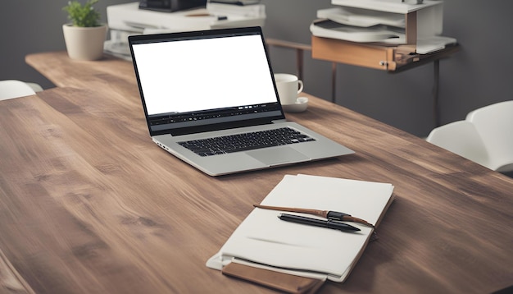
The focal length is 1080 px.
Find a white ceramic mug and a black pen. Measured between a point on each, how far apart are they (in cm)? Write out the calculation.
White ceramic mug: pixel (288, 88), depth: about 222.0 cm
Black pen: pixel (318, 222), depth: about 160.7 cm
Gap in the image plane: about 23.6 cm
Depth gap = 222.0 - 160.7 = 61.3 cm
Straight-line distance = sqrt(gap in the image plane^2 + depth gap^2) = sqrt(23.6^2 + 61.3^2) = 65.7 cm
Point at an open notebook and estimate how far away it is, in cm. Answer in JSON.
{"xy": [306, 239], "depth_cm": 157.2}
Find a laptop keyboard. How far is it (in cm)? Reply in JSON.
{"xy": [245, 142], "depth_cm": 197.9}
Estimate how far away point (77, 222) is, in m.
1.664
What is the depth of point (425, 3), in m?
2.826
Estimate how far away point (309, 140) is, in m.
1.991
